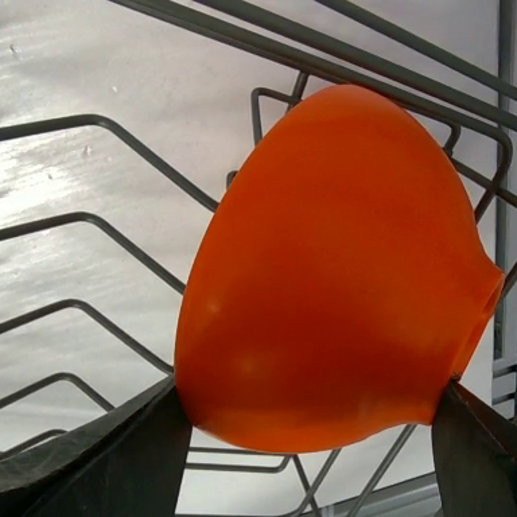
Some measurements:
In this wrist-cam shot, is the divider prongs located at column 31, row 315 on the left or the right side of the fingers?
left
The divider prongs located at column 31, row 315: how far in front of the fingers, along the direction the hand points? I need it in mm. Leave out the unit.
62
